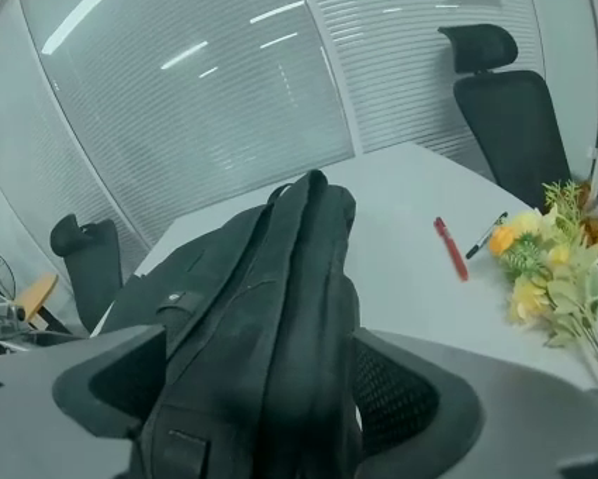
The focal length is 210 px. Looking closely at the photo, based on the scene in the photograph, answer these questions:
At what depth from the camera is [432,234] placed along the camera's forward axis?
0.370 metres

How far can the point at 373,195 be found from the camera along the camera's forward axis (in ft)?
1.744

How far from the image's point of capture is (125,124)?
583 millimetres

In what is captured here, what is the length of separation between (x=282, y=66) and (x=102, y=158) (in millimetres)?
839

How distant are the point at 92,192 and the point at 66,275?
0.734m

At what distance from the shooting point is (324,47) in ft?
1.743

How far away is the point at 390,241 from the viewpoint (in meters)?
0.393

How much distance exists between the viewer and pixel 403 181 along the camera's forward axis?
1.770ft

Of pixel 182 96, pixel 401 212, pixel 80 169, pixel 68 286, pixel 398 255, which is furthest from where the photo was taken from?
pixel 68 286

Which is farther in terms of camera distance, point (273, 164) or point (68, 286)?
point (68, 286)

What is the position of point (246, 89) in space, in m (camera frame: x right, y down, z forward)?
(-0.154, -0.495, 0.590)

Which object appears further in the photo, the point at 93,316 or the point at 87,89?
the point at 93,316

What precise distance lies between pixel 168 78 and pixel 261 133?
0.389 m

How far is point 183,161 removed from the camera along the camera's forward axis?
2.316 ft

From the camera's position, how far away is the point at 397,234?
400mm

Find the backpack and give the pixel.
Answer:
(261, 333)

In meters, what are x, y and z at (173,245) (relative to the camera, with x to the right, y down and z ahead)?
(-0.415, 0.026, 0.630)

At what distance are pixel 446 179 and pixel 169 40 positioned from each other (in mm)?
928
